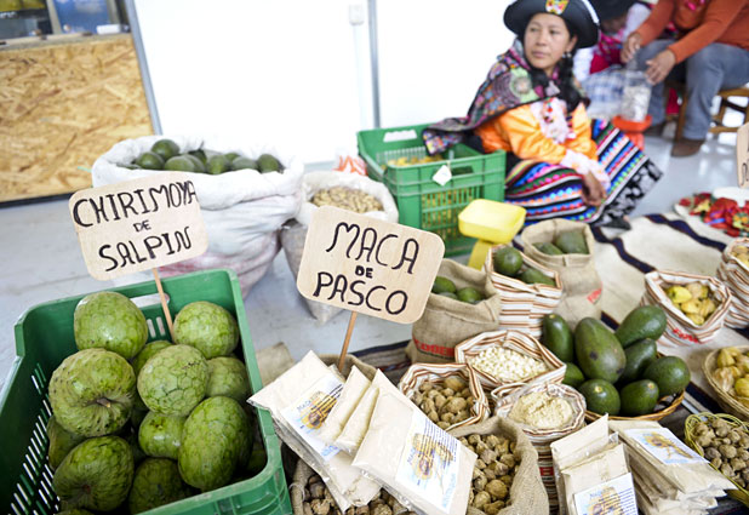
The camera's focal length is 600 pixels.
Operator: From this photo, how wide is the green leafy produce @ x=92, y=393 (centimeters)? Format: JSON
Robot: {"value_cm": 12.1}
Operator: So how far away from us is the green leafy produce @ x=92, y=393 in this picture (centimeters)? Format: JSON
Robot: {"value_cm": 83.1}
